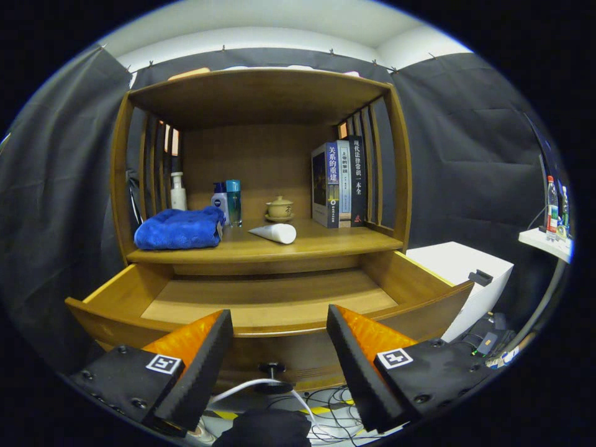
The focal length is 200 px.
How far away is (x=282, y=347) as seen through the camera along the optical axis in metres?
0.15

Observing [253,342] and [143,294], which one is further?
[143,294]

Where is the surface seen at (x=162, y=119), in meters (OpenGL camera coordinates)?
(-0.367, 0.345, -0.401)

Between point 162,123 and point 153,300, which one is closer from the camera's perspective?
point 153,300

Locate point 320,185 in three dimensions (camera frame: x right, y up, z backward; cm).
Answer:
(6.5, 12.3, -56.3)

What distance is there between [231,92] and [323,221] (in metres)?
0.45

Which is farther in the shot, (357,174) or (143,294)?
(357,174)

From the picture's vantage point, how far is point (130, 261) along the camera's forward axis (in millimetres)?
281

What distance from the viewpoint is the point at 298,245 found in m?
0.37

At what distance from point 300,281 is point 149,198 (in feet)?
1.41

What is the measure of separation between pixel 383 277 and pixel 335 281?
0.11 metres

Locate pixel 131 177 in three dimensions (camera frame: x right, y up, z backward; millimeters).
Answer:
(-995, 338, -894)

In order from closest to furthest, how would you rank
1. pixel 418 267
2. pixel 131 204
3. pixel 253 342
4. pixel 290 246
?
pixel 253 342, pixel 418 267, pixel 290 246, pixel 131 204

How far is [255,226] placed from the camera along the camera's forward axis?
557 mm

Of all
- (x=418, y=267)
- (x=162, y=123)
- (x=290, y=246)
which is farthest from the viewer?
(x=162, y=123)

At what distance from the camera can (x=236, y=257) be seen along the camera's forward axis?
314 mm

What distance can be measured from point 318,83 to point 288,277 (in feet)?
1.68

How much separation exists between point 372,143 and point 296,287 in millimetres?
428

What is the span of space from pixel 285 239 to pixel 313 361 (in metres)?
0.25

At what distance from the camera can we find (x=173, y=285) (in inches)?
15.30

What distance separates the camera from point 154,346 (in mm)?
68

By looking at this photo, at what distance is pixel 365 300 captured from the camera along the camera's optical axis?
1.156 ft

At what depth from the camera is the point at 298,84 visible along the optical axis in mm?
341
